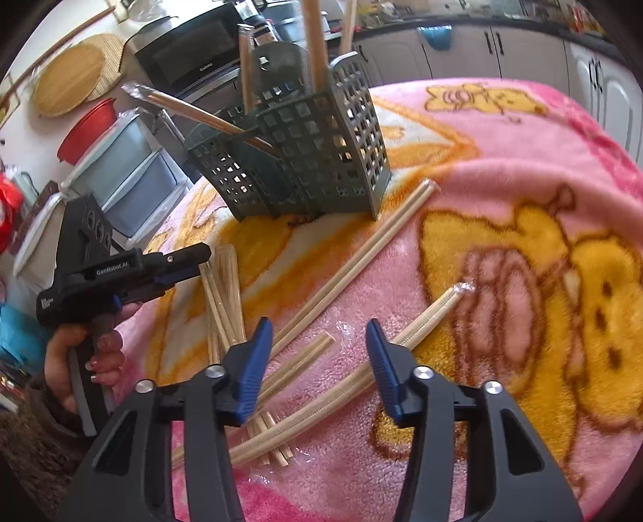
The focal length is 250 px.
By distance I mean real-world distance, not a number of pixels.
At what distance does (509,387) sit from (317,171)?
0.189 m

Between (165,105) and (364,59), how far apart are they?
5.045ft

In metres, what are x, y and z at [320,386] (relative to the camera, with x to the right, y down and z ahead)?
(0.000, 0.069, 0.127)

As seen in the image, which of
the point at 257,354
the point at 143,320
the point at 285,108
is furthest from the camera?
the point at 143,320

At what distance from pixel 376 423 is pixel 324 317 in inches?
2.91

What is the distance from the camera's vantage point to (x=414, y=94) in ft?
1.123

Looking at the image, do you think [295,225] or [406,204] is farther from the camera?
[295,225]

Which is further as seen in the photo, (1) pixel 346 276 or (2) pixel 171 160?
(2) pixel 171 160

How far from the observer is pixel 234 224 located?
0.280m

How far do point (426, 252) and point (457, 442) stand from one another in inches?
4.57

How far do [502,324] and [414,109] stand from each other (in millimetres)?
333

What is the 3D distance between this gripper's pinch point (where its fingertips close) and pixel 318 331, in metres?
0.022

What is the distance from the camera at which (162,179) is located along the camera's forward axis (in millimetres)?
686

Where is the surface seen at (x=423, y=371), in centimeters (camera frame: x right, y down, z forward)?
(3.8, 3.9, 7.7)

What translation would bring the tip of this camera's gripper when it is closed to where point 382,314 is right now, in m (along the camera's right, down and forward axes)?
(0.036, -0.007, 0.010)

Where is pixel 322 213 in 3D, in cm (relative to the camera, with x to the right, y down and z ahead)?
(0.3, -4.6, 22.0)

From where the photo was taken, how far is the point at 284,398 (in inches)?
5.10

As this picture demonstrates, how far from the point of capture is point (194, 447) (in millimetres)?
44

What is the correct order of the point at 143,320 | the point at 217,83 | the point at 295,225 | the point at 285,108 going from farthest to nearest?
the point at 217,83
the point at 143,320
the point at 295,225
the point at 285,108

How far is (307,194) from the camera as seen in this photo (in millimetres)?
206

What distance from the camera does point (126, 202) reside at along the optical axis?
1.968 feet

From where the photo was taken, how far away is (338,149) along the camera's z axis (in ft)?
0.507

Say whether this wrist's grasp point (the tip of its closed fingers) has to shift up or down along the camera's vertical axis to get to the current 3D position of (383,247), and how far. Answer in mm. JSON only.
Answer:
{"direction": "up", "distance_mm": 48}

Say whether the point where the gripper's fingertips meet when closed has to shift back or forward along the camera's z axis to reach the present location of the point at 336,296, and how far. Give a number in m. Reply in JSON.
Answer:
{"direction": "forward", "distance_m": 0.032}

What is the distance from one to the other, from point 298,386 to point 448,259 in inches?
4.74

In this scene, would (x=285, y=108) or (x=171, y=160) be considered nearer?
(x=285, y=108)

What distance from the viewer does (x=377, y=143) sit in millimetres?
186
